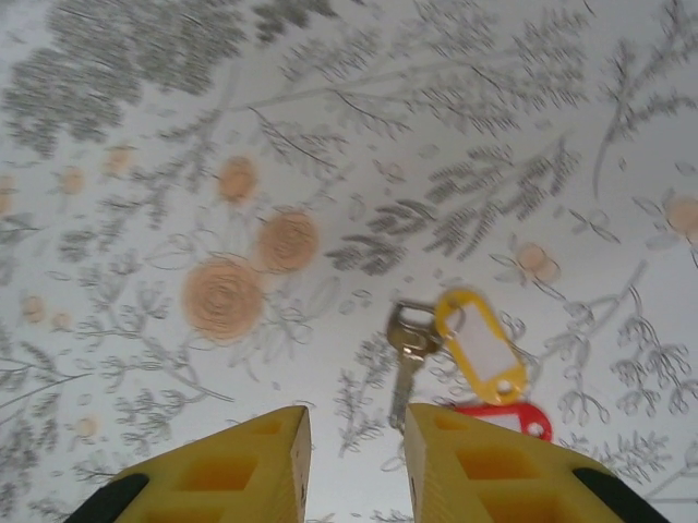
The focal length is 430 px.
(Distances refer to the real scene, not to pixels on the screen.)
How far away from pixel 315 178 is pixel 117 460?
0.546 feet

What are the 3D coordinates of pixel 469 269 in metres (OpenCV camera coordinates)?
(0.049, 0.004, 0.177)

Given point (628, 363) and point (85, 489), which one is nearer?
point (628, 363)

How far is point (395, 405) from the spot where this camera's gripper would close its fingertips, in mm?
92

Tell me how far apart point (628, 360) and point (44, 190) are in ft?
0.939

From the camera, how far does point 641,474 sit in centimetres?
15.9

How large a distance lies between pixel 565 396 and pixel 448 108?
0.127m

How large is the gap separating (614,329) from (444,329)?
65 millimetres

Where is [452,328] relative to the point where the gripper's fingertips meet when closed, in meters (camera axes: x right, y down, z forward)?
(0.040, -0.008, 0.081)

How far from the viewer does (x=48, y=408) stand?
8.42 inches

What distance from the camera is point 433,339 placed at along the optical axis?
0.177 metres

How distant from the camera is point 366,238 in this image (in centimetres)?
18.6

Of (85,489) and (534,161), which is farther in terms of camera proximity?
(85,489)

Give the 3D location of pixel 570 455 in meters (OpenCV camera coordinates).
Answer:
(0.035, 0.031, 0.066)

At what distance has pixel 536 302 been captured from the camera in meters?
0.171

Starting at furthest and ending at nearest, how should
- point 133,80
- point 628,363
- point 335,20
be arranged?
point 133,80, point 335,20, point 628,363

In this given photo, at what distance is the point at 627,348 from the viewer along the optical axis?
0.535ft

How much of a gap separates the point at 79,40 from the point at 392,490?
0.272m

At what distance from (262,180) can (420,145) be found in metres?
0.074

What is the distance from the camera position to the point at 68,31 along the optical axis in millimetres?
225

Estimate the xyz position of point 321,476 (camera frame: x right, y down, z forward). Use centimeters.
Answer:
(-1.3, 9.4, 18.4)

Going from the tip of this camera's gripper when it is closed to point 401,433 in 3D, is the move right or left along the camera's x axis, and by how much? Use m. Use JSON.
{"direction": "right", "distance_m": 0.020}

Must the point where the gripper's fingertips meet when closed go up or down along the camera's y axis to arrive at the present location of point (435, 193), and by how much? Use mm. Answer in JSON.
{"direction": "up", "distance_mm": 64}

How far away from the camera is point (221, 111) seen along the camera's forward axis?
20.4 centimetres

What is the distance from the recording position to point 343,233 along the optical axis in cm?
18.9

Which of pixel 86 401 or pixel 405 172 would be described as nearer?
pixel 405 172

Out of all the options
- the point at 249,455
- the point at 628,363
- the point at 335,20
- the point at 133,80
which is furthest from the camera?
the point at 133,80
